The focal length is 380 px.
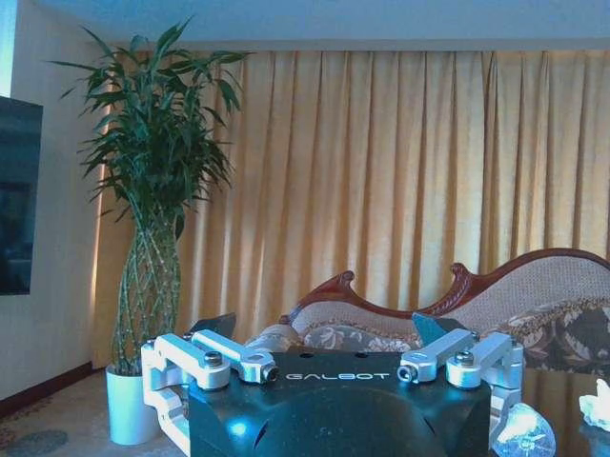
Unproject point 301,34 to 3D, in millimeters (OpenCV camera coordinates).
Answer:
(-34, -1229, 2308)

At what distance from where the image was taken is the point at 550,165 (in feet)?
7.91

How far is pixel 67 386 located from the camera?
2438 millimetres

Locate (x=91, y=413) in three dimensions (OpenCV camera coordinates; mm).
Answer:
(-1228, 1028, 2112)

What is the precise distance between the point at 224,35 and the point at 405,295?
2034 millimetres

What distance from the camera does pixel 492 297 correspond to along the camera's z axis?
1.86 m

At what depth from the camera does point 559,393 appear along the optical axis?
2.037 feet

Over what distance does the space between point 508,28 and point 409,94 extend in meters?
0.65

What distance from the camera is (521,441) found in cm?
41.5

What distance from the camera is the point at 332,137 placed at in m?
2.55

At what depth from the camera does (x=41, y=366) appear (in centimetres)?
226.2

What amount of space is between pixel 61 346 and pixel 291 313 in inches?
62.79

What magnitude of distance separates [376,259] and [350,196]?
0.45 metres

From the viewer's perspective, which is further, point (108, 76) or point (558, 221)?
point (558, 221)

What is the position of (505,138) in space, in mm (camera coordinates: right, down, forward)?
(1293, -618, 2430)

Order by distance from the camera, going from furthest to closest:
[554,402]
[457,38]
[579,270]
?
[457,38] > [579,270] > [554,402]

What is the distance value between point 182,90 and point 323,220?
116.1 cm

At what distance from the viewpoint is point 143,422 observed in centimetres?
184.2

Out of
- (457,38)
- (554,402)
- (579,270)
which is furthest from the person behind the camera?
(457,38)

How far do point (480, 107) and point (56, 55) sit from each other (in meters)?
2.62

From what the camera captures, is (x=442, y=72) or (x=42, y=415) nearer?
(x=42, y=415)

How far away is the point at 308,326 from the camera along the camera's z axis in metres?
1.75

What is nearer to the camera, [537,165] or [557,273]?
[557,273]
